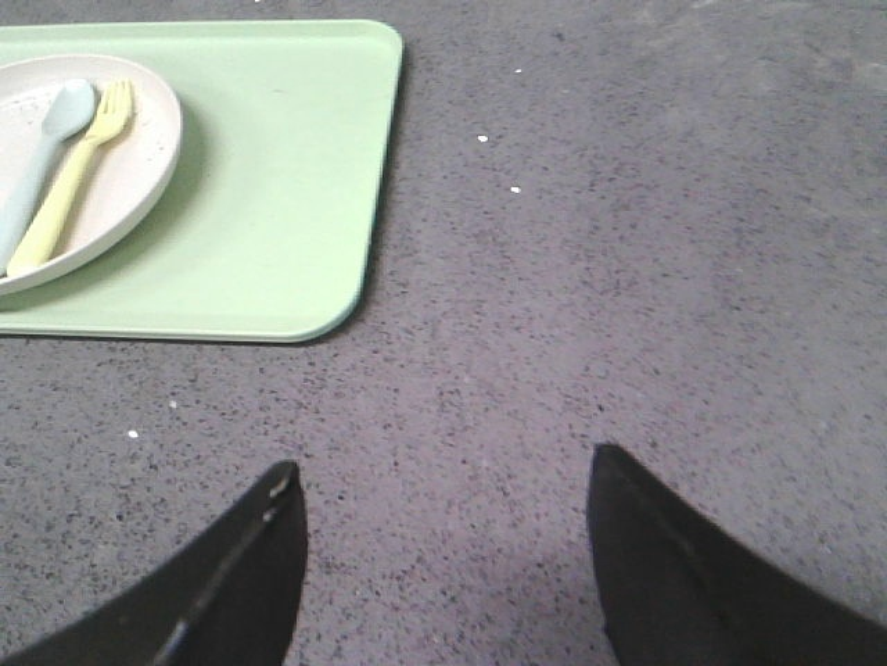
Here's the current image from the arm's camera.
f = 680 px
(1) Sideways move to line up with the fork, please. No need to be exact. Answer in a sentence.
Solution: The side offset from the fingertips to the fork works out to 22 cm to the left.
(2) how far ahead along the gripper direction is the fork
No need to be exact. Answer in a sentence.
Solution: In the gripper's forward direction, the gap from the tips to the fork measures 26 cm.
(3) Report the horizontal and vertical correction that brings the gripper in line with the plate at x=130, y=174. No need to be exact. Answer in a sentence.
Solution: Getting the TCP in line with the plate at x=130, y=174 takes 19 cm to the left and 1 cm up.
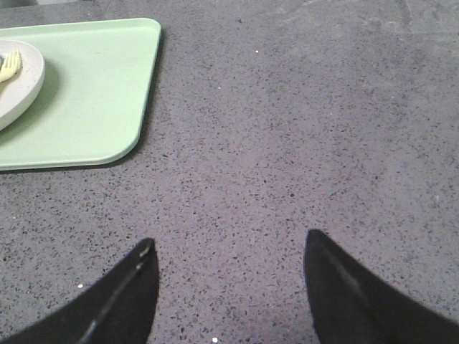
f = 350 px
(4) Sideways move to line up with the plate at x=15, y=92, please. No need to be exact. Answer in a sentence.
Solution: The side offset from the fingertips to the plate at x=15, y=92 works out to 25 cm to the left.
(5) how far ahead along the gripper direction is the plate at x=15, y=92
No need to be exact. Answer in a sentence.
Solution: In the gripper's forward direction, the gap from the tips to the plate at x=15, y=92 measures 31 cm.
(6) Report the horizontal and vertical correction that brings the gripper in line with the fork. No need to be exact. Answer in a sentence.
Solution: Getting the TCP in line with the fork takes 27 cm to the left and 3 cm up.
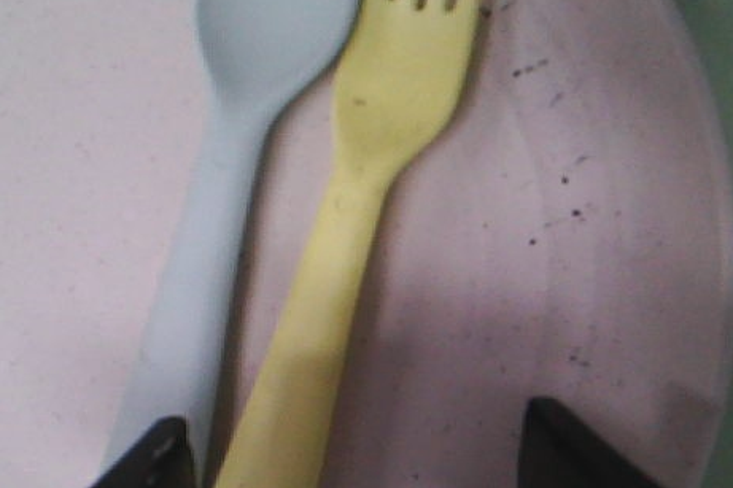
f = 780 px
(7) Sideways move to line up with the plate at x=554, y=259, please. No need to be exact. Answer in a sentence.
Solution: The side offset from the fingertips to the plate at x=554, y=259 works out to 4 cm to the right.
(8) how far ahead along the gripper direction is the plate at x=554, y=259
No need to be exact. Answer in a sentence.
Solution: In the gripper's forward direction, the gap from the tips to the plate at x=554, y=259 measures 5 cm.
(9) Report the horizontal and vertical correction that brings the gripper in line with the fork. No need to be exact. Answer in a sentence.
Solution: Getting the TCP in line with the fork takes 1 cm to the right and 5 cm up.
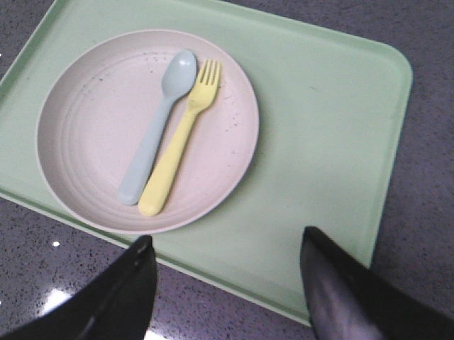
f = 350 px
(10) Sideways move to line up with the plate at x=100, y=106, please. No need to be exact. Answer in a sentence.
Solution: The side offset from the fingertips to the plate works out to 12 cm to the left.
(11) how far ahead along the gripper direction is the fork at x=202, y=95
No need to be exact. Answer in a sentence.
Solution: In the gripper's forward direction, the gap from the tips to the fork measures 23 cm.
